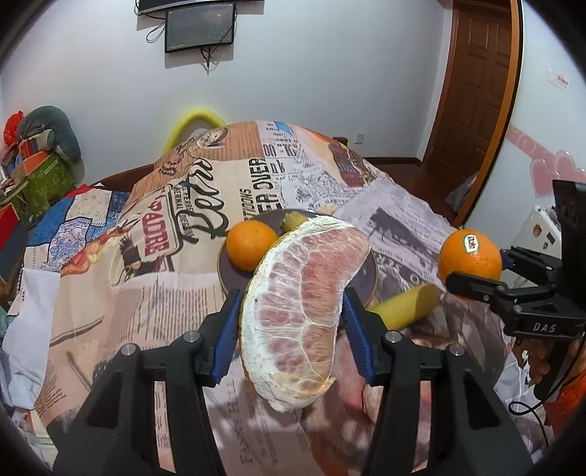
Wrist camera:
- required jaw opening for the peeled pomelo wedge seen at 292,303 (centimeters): 5
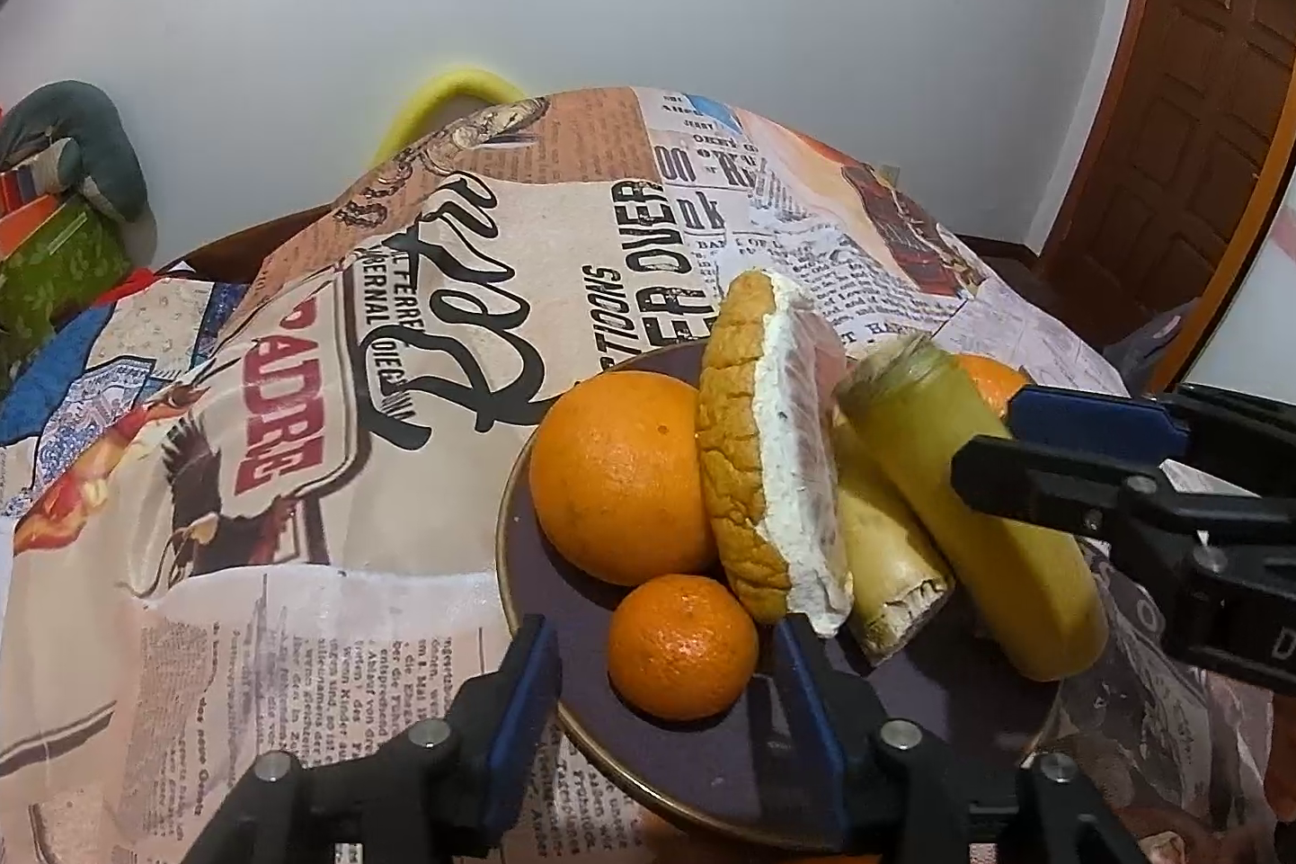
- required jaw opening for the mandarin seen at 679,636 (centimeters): 4
